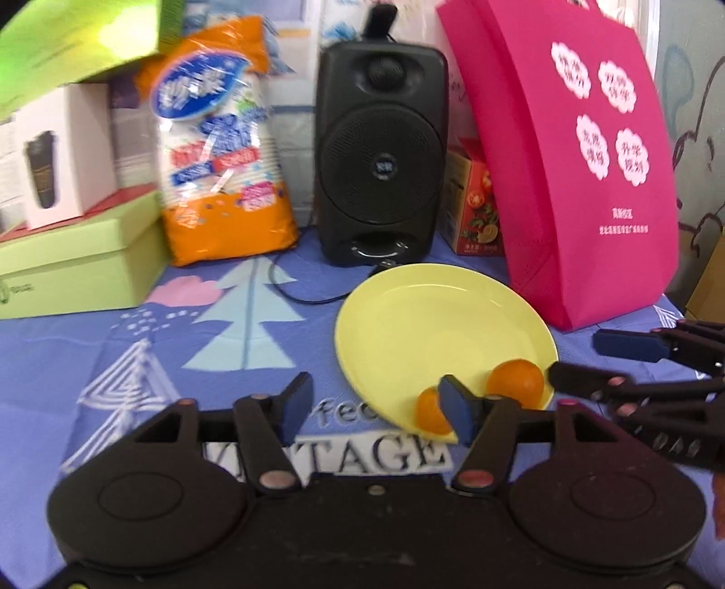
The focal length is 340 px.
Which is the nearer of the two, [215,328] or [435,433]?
[435,433]

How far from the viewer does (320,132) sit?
0.901 ft

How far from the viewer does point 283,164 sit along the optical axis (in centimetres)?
39.1

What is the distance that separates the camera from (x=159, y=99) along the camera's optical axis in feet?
0.789

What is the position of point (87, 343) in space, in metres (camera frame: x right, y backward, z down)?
(-0.266, -0.227, 0.042)

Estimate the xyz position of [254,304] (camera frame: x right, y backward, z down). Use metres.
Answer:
(-0.109, -0.296, 0.005)

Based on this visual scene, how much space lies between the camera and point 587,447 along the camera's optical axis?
0.060 meters

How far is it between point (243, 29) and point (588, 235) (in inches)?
16.80

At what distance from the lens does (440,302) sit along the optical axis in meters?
0.313

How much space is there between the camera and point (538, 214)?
0.264 m

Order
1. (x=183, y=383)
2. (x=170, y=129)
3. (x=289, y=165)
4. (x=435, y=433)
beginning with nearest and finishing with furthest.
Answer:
(x=435, y=433) < (x=183, y=383) < (x=170, y=129) < (x=289, y=165)

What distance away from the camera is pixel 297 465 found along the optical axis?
186 mm

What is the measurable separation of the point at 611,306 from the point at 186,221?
456 millimetres

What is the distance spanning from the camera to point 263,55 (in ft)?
0.949

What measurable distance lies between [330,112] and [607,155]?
30.2 centimetres

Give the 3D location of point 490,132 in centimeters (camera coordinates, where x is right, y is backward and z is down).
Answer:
(11.5, -29.5, -16.6)

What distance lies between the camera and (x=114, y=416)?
182mm

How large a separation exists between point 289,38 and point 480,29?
21.3cm

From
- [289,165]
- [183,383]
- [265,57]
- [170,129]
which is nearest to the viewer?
[183,383]

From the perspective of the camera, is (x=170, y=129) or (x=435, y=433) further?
(x=170, y=129)

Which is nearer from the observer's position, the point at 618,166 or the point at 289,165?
the point at 618,166

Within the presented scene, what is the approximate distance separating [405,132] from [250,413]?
0.271 m

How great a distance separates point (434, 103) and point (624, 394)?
0.901 feet
